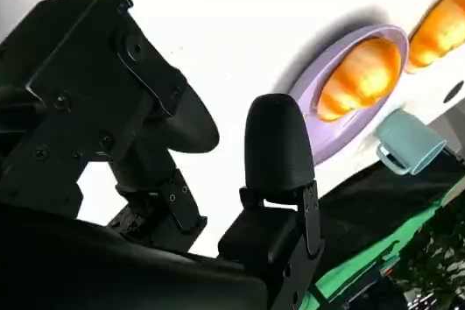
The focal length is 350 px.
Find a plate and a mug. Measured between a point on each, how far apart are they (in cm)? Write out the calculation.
Plate: pixel (299, 83), depth ~ 31.6 cm
Mug: pixel (411, 141), depth ~ 56.1 cm
Offset in the image plane ~ 20.0 cm
Depth offset = 56.1 - 31.6 = 24.5 cm
Straight-line distance = sqrt(offset in the image plane**2 + depth offset**2) = sqrt(20.0**2 + 24.5**2) = 31.6 cm
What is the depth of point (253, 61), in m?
0.276
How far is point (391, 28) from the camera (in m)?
0.333
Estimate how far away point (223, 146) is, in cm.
33.0
